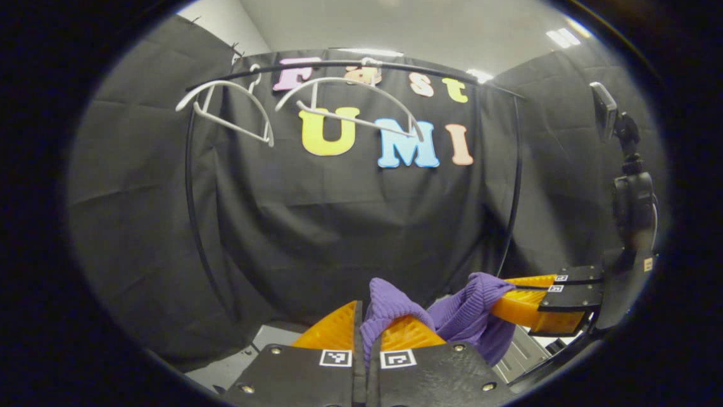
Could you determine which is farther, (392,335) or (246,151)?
(246,151)

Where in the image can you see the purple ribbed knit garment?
(463, 317)

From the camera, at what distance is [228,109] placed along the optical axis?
909mm

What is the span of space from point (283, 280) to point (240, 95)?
1253 mm

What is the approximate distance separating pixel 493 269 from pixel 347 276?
80.5cm

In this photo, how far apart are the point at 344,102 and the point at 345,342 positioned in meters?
1.132

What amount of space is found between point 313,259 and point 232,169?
0.667 meters

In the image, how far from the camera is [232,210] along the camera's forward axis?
2.926 ft

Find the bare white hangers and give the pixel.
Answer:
(349,109)

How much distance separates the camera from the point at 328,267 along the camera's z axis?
0.921 m

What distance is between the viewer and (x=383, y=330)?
0.096 metres

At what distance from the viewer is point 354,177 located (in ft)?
2.988

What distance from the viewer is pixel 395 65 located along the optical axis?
13.67 inches

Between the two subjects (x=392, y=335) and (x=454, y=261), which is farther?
(x=454, y=261)

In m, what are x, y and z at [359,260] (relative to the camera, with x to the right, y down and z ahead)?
(-0.008, 0.307, 0.925)

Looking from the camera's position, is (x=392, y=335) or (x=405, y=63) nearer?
(x=392, y=335)

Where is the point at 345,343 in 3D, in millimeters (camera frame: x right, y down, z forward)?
(-8, 81, 80)

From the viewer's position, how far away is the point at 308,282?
0.924 m

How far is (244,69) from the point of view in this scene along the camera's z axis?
90.6cm
